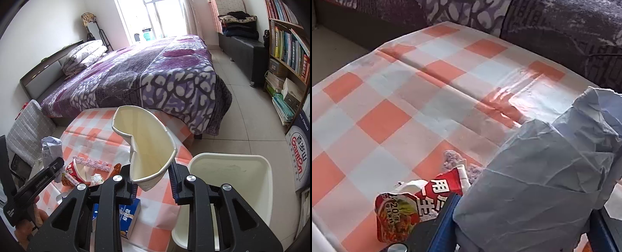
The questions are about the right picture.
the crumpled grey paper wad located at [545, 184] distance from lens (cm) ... 9
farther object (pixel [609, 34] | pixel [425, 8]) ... pixel [425, 8]
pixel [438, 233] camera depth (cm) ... 9
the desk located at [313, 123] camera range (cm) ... 33
